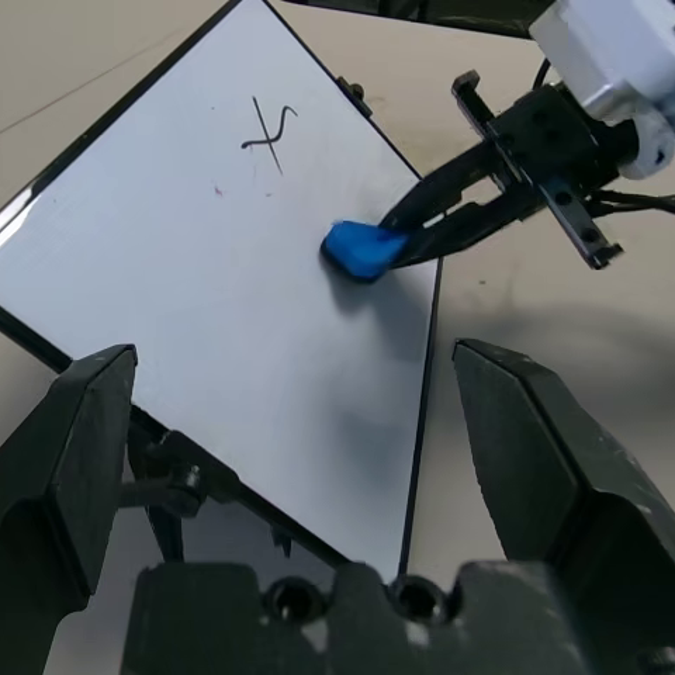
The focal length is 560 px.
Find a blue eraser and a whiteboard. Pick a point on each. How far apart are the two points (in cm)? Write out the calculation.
Blue eraser: pixel (363, 249), depth ≈ 27.1 cm
Whiteboard: pixel (173, 242), depth ≈ 21.0 cm
Gap across the image ≈ 8.4 cm
Depth gap = 27.1 - 21.0 = 6.1 cm
Distance = √(gap across the image² + depth gap²) = √(8.4² + 6.1²) = 10.4 cm
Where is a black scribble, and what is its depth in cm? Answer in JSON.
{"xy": [270, 141], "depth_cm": 28.0}
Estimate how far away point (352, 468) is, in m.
0.227
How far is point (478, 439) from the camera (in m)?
0.106
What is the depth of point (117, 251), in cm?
19.1
